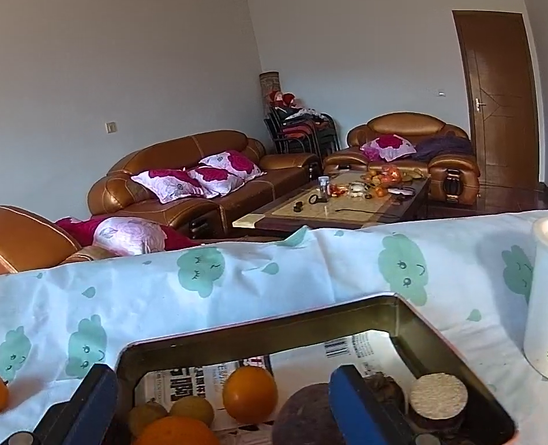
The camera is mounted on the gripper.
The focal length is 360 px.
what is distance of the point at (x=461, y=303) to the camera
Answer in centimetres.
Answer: About 27 centimeters.
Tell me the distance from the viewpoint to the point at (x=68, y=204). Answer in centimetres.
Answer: It's 232 centimeters away.
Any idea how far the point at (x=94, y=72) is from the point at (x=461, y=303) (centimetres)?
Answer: About 304 centimeters, straight-line.
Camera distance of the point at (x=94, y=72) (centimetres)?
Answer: 248 centimeters from the camera.
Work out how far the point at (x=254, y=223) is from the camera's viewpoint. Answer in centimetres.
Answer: Estimated at 172 centimeters.
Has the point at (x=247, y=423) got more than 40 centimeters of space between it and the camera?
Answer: No
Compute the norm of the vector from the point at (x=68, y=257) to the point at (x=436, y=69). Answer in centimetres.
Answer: About 417 centimeters.
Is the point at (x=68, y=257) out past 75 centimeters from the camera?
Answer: Yes
